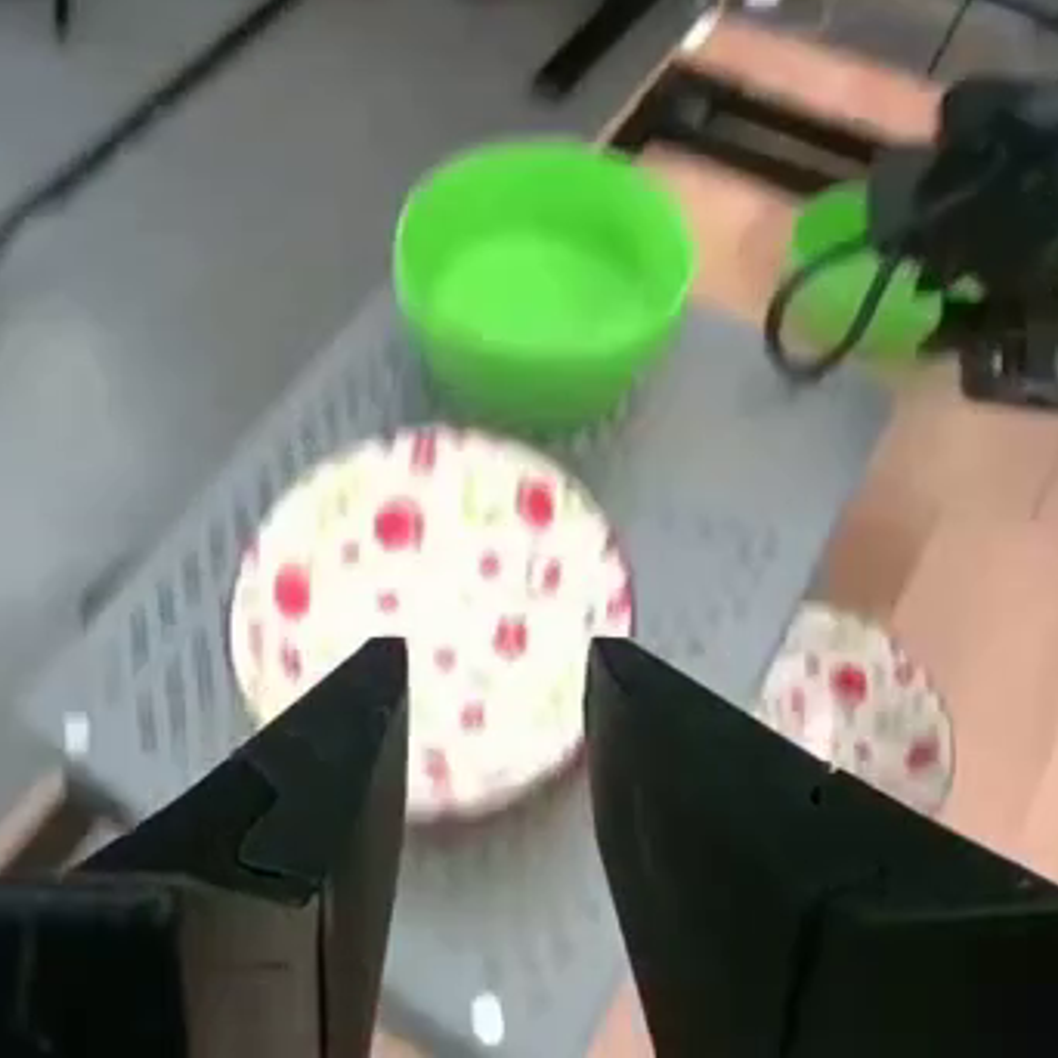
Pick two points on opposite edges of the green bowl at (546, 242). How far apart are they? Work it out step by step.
Real size ≈ 12.9 cm
Edge pixels: (544, 143), (544, 431)
Size in pixels = 431 - 143 = 288 px
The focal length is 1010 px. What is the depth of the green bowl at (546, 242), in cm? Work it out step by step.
Distance from the camera = focal length × real size / size in pixels = 1010 × 12.9 / 288 = 45.2 cm
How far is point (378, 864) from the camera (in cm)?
8.6
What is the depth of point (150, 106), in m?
2.146
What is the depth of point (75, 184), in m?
2.007
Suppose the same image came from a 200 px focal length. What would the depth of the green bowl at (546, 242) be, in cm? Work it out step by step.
Distance from the camera = focal length × real size / size in pixels = 200 × 12.9 / 288 = 9.0 cm
